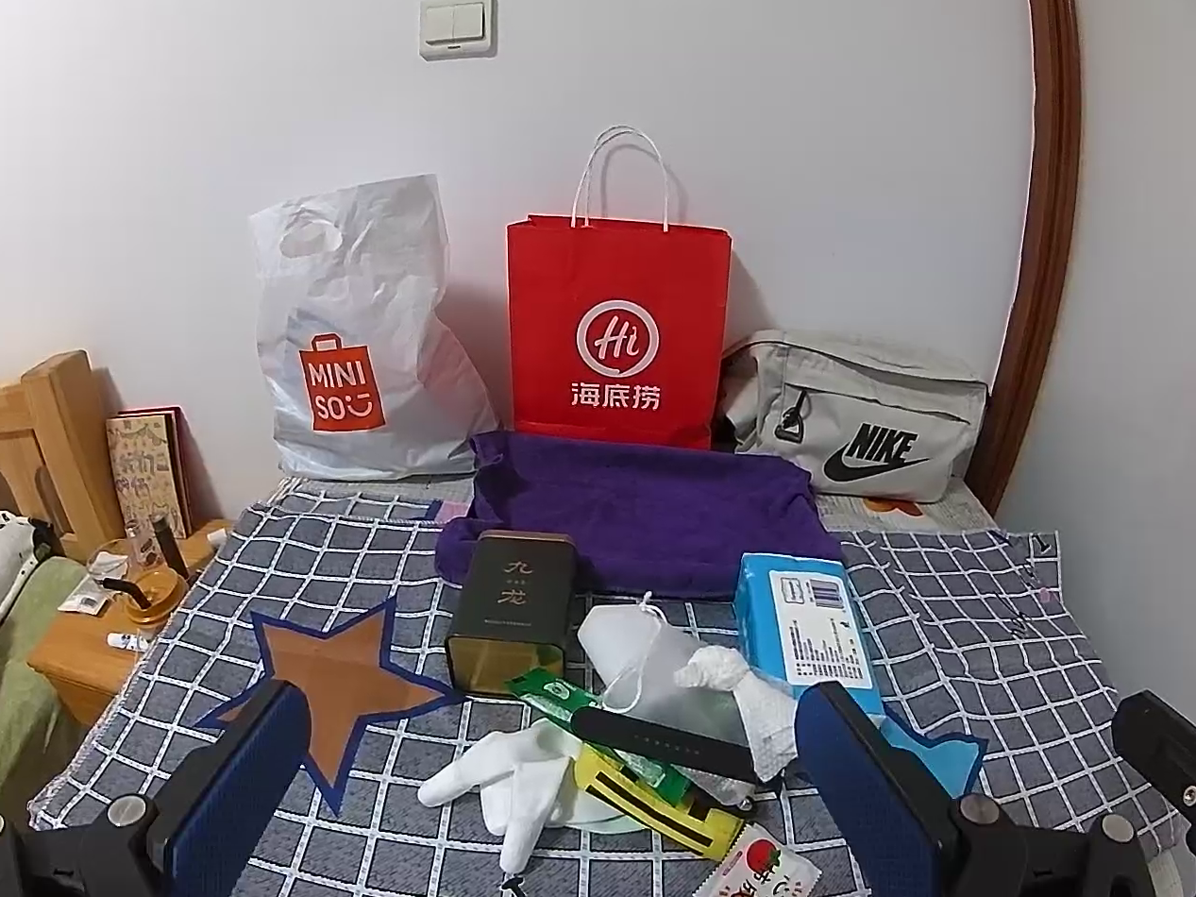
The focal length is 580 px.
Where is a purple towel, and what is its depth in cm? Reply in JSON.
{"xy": [640, 516], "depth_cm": 58.7}
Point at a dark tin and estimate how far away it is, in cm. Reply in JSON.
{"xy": [513, 611], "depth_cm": 38.8}
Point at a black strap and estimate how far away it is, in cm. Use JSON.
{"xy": [664, 743], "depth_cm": 31.0}
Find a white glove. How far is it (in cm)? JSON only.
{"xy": [513, 786], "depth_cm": 30.4}
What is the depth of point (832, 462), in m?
0.614
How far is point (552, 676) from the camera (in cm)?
37.1
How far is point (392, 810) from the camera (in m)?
0.319
